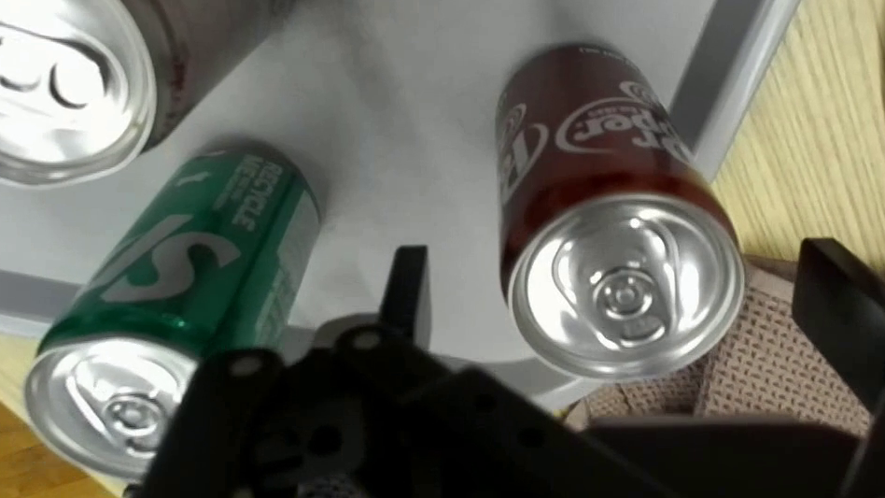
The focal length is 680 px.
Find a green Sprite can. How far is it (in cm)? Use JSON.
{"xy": [186, 296], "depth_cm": 17.6}
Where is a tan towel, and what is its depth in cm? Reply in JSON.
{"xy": [763, 374], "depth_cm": 26.6}
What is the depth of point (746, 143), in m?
0.256
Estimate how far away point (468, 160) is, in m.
0.255
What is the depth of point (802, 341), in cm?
26.2
